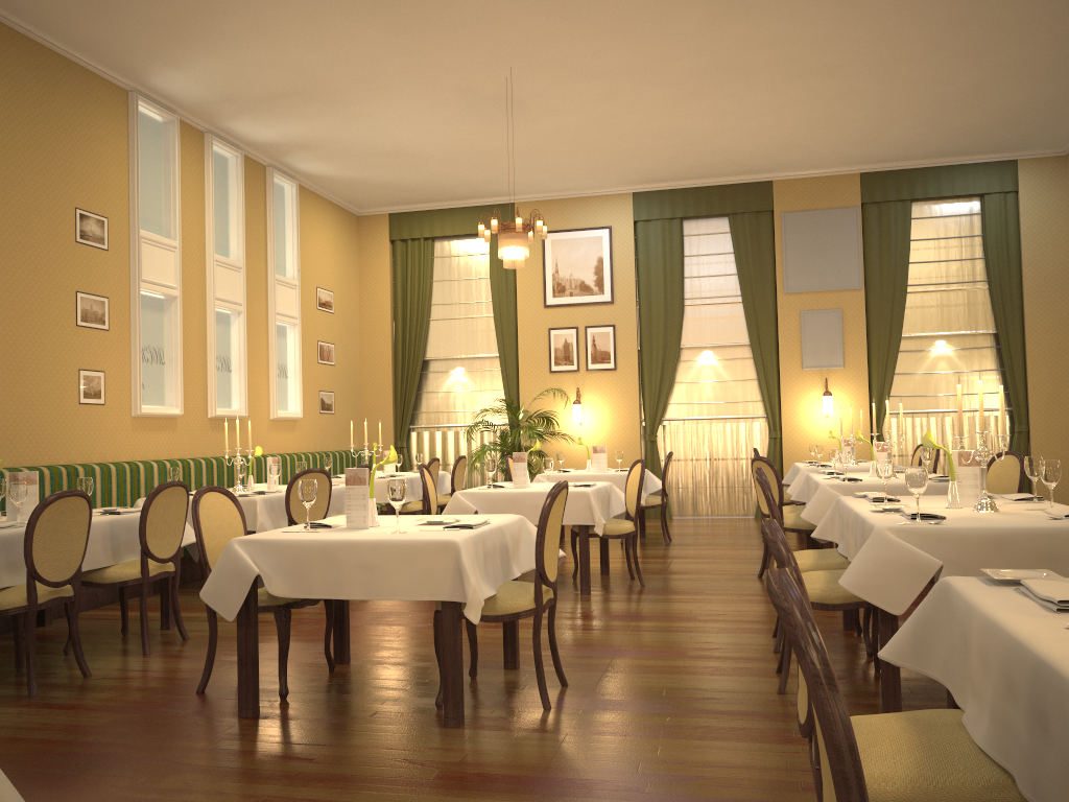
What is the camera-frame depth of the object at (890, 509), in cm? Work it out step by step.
Opposite edges: (871, 508), (904, 509)
Actual size across the line of sight ~ 15.5 cm
Size in the image = sqrt((904 - 871)**2 + (509 - 508)**2) = 33 px
Focal length ~ 930 px
Depth = focal length * actual size / size in the image = 930 * 15.5 / 33 = 436.8 cm
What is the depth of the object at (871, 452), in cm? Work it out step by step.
Opposite edges: (857, 432), (874, 473)
Actual size across the line of sight ~ 35.5 cm
Size in the image = sqrt((874 - 857)**2 + (473 - 432)**2) = 44 px
Depth = focal length * actual size / size in the image = 930 * 35.5 / 44 = 750.3 cm
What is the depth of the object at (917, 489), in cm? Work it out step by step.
Opposite edges: (917, 467), (917, 521)
Actual size across the line of sight ~ 22.5 cm
Size in the image = 521 - 467 = 54 px
Depth = focal length * actual size / size in the image = 930 * 22.5 / 54 = 387.5 cm
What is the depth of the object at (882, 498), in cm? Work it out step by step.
Opposite edges: (866, 498), (900, 500)
Actual size across the line of sight ~ 18.5 cm
Size in the image = sqrt((900 - 866)**2 + (500 - 498)**2) = 34 px
Depth = focal length * actual size / size in the image = 930 * 18.5 / 34 = 506.0 cm
